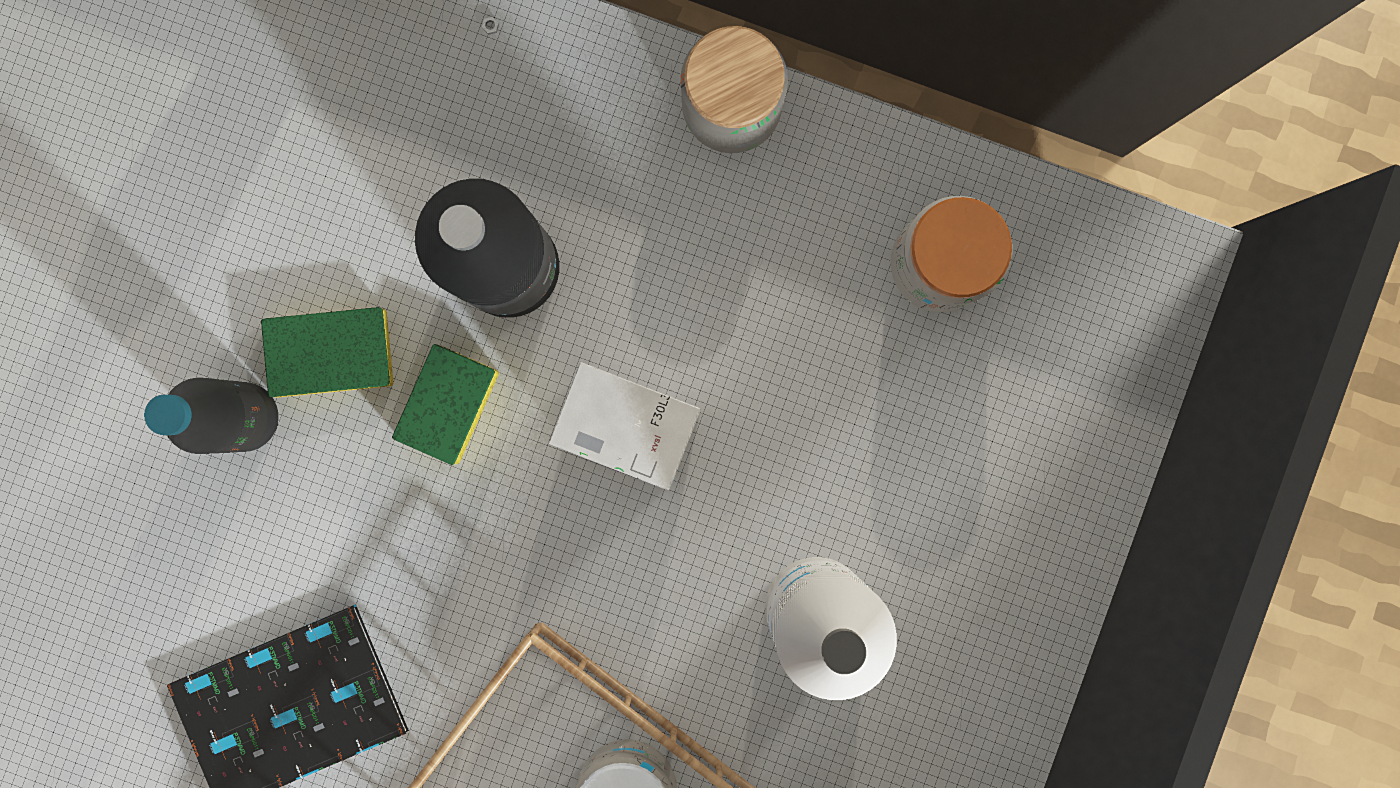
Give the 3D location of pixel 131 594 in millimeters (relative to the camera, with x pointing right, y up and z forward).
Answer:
(-486, -172, 1571)

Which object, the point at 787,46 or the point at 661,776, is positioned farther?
the point at 787,46

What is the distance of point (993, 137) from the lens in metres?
2.429

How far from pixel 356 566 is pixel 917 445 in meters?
0.491

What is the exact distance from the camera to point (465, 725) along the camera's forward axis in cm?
148.1

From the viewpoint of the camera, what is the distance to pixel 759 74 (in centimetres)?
144.9

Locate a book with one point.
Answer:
(289,705)

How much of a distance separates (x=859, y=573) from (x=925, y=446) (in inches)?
4.82

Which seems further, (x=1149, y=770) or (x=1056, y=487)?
(x=1056, y=487)

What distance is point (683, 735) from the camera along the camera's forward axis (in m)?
1.559

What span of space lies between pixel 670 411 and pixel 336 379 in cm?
31.8

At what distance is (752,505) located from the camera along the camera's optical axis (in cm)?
157.2

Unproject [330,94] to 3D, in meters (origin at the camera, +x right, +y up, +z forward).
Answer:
(-0.318, 0.258, 1.579)

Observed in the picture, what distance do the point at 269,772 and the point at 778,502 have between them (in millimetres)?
488

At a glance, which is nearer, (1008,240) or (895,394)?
(1008,240)

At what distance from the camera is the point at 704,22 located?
2432 millimetres

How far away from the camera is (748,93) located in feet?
4.754

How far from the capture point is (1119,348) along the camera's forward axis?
1.574 meters
